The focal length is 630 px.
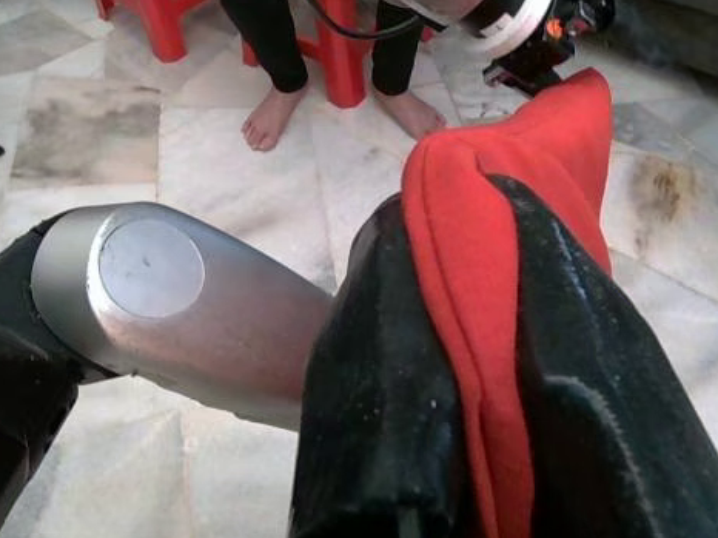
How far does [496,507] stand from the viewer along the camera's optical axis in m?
0.06

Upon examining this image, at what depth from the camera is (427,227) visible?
2.74 inches

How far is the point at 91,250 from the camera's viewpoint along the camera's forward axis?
319 mm

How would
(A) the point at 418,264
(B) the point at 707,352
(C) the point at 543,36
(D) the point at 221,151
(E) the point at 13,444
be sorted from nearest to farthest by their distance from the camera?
(A) the point at 418,264, (E) the point at 13,444, (C) the point at 543,36, (B) the point at 707,352, (D) the point at 221,151

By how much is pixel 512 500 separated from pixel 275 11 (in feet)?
3.59

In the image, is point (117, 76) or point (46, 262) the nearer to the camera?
point (46, 262)

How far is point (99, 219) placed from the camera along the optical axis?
1.080 feet

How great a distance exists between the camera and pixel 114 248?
0.32m

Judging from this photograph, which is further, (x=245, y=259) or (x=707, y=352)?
(x=707, y=352)

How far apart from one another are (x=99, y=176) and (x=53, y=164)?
0.11 metres

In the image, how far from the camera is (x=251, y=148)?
1.20 metres

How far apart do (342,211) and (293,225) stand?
89 mm

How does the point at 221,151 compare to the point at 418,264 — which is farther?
the point at 221,151

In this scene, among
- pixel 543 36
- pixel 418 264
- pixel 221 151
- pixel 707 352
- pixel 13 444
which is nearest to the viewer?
pixel 418 264

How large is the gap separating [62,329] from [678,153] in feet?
3.55

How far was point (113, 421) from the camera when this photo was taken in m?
0.96

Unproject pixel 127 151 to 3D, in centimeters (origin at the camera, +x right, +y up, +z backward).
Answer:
(-45.5, 23.2, -123.5)

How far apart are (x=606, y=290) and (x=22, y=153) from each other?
4.626 feet

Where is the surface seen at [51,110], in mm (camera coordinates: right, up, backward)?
(-652, 338, -1333)

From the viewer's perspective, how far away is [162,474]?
3.001 feet

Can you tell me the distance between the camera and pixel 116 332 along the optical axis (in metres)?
0.32

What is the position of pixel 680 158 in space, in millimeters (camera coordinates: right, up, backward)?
(577, 199, -1083)

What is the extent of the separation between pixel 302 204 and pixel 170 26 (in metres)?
0.57
